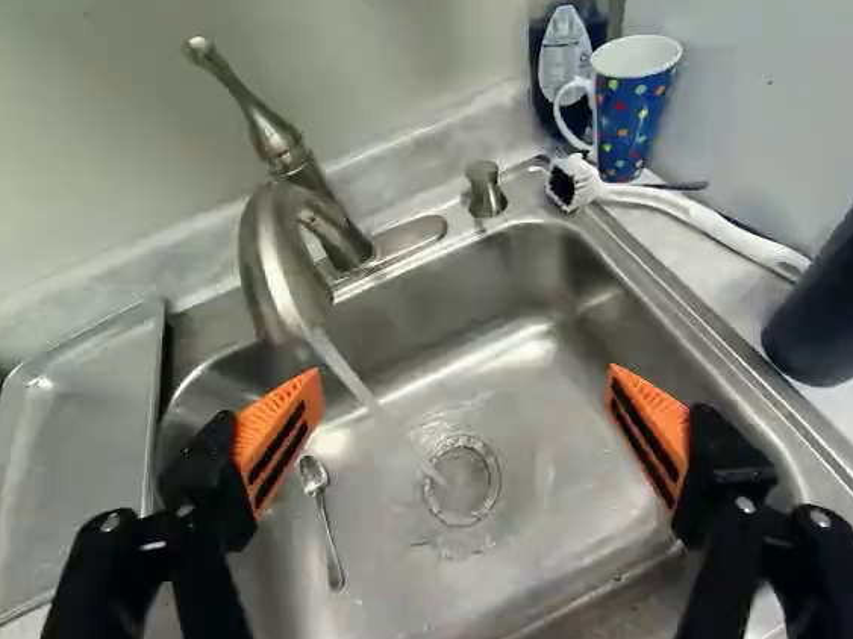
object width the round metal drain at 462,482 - 10 centimeters
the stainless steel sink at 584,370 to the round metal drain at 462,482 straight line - 24 centimeters
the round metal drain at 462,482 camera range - 51 centimeters
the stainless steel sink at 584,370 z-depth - 54 centimeters
